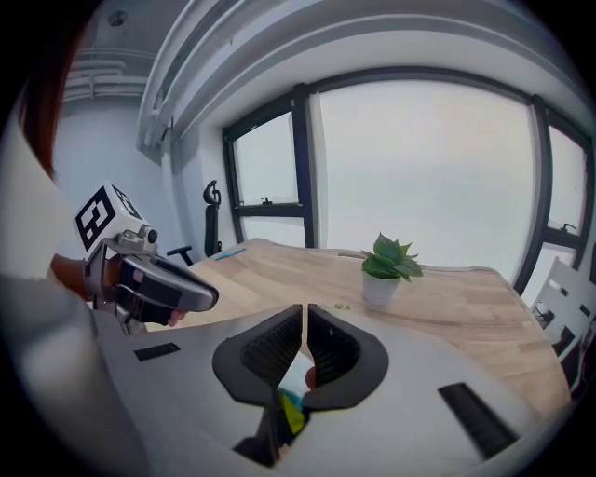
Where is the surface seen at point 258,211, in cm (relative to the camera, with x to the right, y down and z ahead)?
(-43.5, -25.3, 126.5)

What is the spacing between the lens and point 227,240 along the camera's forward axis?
1.41 metres

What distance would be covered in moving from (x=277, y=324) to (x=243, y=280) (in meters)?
0.47

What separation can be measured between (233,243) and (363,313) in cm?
150.7

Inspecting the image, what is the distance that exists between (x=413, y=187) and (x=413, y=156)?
0.609ft

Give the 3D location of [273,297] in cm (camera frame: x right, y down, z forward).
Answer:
(-9.5, 17.9, 39.7)

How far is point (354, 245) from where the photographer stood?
0.98m

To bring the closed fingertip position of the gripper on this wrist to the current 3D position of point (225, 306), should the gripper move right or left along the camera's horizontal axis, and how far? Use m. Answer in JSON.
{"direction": "left", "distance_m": 0.229}

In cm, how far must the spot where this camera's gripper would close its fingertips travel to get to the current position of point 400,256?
30.6

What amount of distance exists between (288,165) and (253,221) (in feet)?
2.15

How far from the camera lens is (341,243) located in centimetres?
103.2

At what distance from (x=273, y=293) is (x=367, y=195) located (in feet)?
2.57

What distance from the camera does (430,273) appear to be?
40.3cm

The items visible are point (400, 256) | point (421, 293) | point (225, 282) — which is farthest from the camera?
point (225, 282)

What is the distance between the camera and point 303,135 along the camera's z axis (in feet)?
2.60

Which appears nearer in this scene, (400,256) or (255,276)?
(400,256)

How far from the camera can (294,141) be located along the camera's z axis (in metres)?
0.83

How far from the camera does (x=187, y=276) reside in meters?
0.15

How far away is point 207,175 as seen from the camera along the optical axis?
1.11 m

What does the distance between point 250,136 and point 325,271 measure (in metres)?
1.33

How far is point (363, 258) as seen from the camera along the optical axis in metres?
0.57

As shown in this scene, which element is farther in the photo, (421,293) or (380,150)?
(380,150)

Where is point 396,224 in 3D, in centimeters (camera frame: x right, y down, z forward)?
(57.5, -8.2, 79.5)

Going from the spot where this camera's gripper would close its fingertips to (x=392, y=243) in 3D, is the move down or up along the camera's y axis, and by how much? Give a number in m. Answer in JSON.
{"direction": "up", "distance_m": 0.038}

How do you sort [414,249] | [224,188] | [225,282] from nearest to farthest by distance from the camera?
[225,282] → [414,249] → [224,188]

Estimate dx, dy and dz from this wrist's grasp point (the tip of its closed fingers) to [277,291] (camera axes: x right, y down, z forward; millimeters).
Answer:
(-78, 115, 317)

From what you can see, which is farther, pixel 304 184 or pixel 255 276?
pixel 304 184
